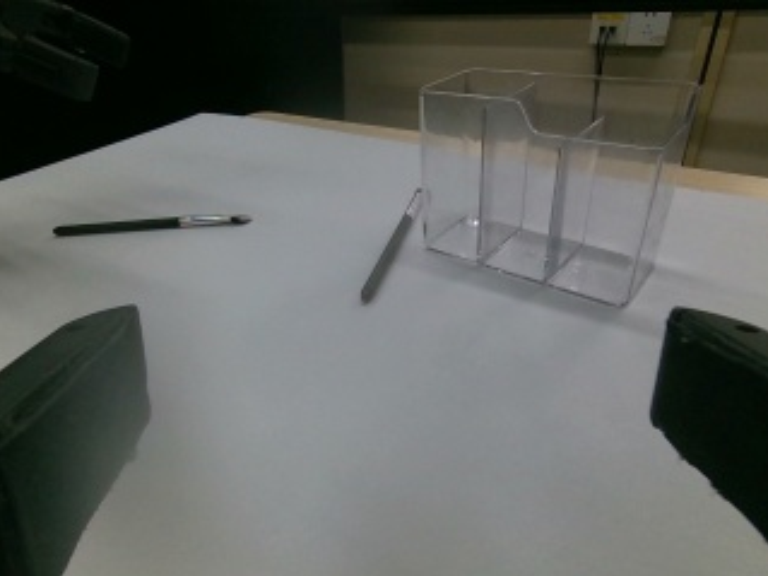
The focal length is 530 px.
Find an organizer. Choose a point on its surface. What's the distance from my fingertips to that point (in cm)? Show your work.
Where the fingertips would meet: at (392, 318), depth ~ 11.2 cm
Organizer: at (554, 148), depth ~ 25.3 cm
Forward = object depth - fingertip depth = 25.3 - 11.2 = 14.1 cm
Right of the fingertips ~ 9.0 cm
Down from the fingertips ~ -7.4 cm
Straight-line distance = sqrt(forward**2 + right**2 + down**2) = sqrt(14.1**2 + 9.0**2 + (-7.4)**2) = 18.3 cm
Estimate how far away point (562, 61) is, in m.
1.377
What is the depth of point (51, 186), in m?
0.512
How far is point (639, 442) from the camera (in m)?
0.201
